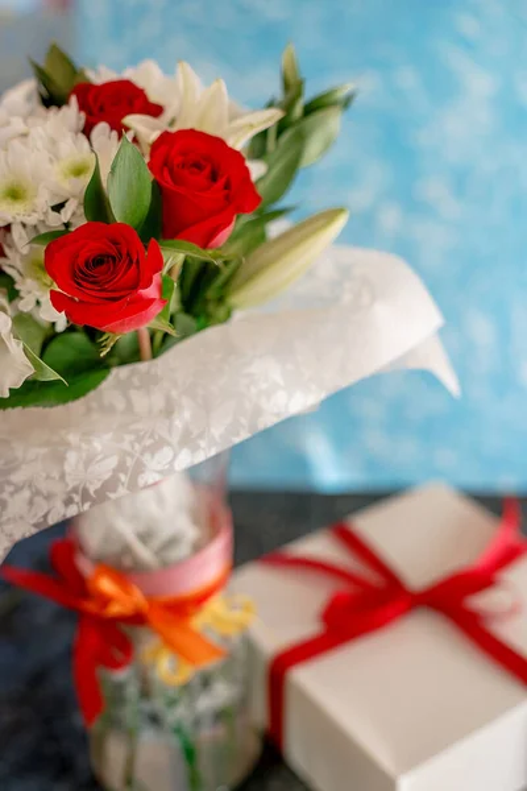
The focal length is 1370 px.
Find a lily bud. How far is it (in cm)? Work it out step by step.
Position in the image: (283, 259)
Edge pixels: (229, 303), (347, 210)
Size in the image = √((347 - 229)² + (303 - 210)²) = 150 px
True size ≈ 8.4 cm
Depth = focal length × true size / size in the image = 1370 × 8.4 / 150 = 76.7 cm
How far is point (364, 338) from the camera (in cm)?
79.6
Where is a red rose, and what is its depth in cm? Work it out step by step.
Position in the image: (200, 186)
Edge pixels: (178, 132), (224, 240)
Size in the image = √((224 - 178)² + (240 - 132)²) = 117 px
True size ≈ 6.0 cm
Depth = focal length × true size / size in the image = 1370 × 6.0 / 117 = 70.3 cm
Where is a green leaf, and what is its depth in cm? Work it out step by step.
Position in the image: (129, 186)
Edge pixels: (124, 135), (132, 227)
Size in the image = √((132 - 124)² + (227 - 135)²) = 92 px
True size ≈ 4.6 cm
Depth = focal length × true size / size in the image = 1370 × 4.6 / 92 = 68.5 cm
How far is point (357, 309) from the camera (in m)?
0.814
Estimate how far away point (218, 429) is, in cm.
74.9
